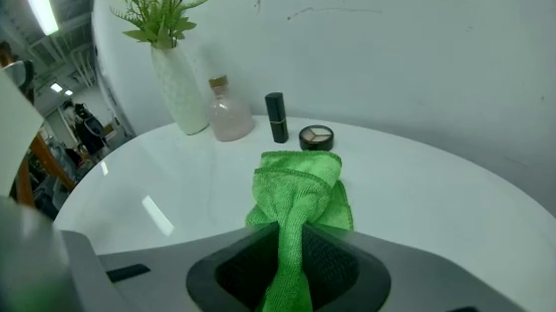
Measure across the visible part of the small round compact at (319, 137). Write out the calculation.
Physical span ≈ 4.8 cm
Opposite edges: (298, 136), (333, 138)
Span in the image = √((333 - 298)² + (138 - 136)²) = 35 px
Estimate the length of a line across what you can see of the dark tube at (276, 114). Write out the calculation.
Physical span ≈ 7.5 cm
Opposite edges: (273, 92), (280, 143)
Span in the image = √((280 - 273)² + (143 - 92)²) = 51 px
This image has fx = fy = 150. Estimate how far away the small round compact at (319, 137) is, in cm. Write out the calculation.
Depth = focal length × physical span / span in the image = 150 × 4.8 / 35 = 20.6 cm
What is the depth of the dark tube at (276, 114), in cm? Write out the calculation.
Depth = focal length × physical span / span in the image = 150 × 7.5 / 51 = 22.1 cm
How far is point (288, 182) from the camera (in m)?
0.120
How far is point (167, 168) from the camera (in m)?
0.216
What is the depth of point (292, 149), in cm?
21.6
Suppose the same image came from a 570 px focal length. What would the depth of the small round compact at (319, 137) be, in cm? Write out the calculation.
Depth = focal length × physical span / span in the image = 570 × 4.8 / 35 = 78.2 cm
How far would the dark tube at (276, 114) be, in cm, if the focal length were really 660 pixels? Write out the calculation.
Depth = focal length × physical span / span in the image = 660 × 7.5 / 51 = 97.1 cm
